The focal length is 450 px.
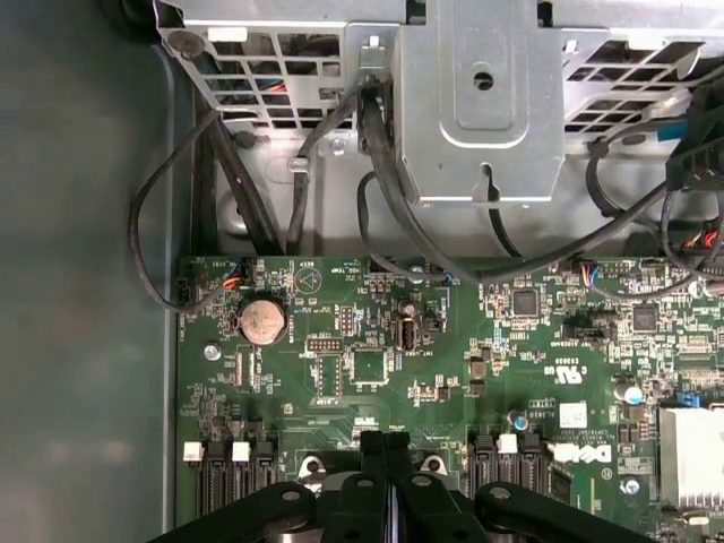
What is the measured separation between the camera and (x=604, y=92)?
0.18 metres

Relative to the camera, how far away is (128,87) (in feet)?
0.54

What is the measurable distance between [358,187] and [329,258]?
4.2 centimetres

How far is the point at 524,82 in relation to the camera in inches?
5.19

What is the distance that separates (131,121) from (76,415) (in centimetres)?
10.7

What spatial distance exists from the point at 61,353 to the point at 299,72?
12.1cm

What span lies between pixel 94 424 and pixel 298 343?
0.288 ft

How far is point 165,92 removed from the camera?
0.20m

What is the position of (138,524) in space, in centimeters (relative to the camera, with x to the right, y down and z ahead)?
(-8.7, 9.7, 17.4)

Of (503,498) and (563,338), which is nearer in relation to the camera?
(503,498)

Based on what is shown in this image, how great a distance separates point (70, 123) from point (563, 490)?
0.23 meters

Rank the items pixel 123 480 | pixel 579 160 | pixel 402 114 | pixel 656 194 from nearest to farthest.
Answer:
pixel 402 114, pixel 123 480, pixel 656 194, pixel 579 160

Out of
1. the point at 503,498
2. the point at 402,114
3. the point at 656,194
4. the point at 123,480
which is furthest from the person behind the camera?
the point at 656,194

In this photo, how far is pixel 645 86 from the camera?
0.17 m

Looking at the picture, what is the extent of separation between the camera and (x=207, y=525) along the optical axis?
0.09m

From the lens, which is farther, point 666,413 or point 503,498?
point 666,413

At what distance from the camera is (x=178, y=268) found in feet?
0.68

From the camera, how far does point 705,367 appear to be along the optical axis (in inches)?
8.38

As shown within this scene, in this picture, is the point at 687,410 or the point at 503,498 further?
the point at 687,410

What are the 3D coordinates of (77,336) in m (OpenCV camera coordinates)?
(-0.086, 0.018, 0.135)

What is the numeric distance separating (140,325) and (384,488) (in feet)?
0.39

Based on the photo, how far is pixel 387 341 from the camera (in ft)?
0.69

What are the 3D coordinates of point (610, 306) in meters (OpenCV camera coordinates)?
(0.120, 0.014, 0.213)
